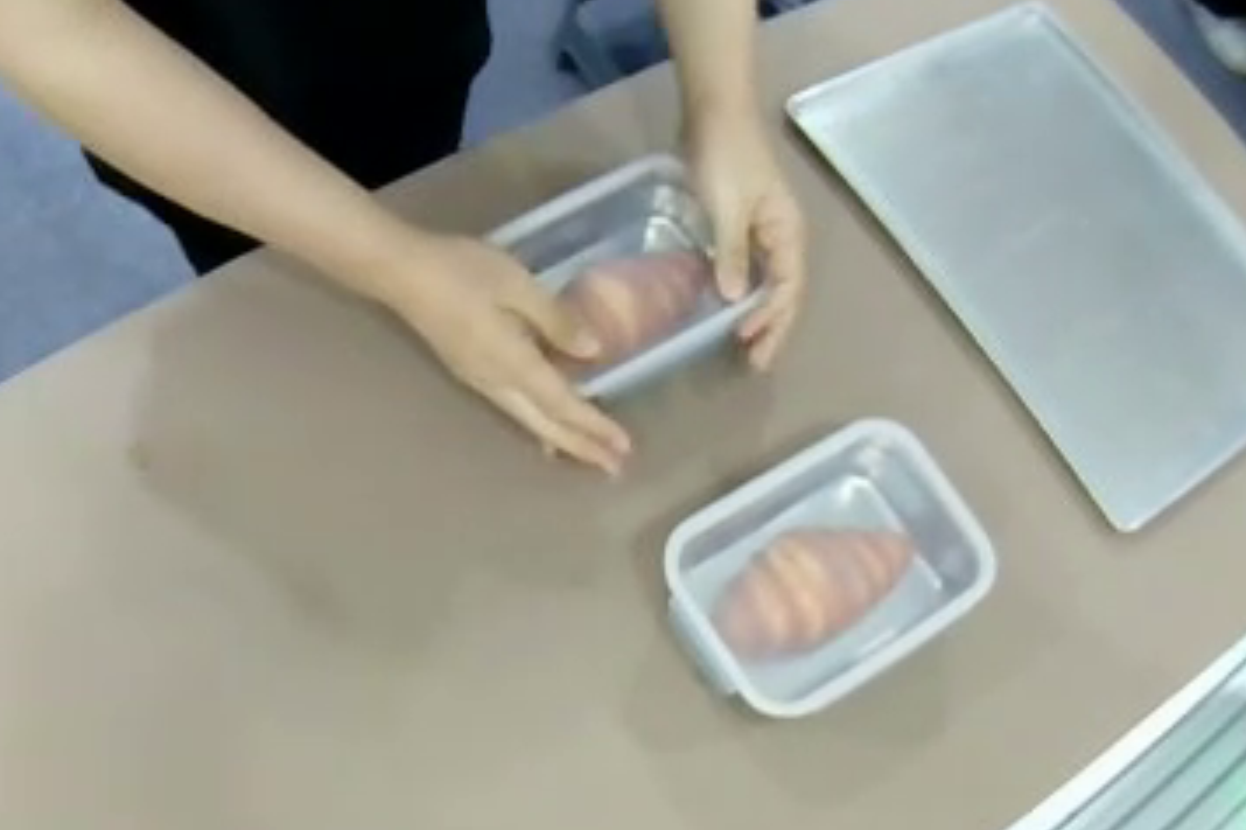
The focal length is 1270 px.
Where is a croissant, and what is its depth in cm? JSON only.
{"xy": [813, 579], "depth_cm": 74.7}
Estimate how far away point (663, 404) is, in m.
0.83
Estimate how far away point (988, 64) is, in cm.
92.5
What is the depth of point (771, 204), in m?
0.77
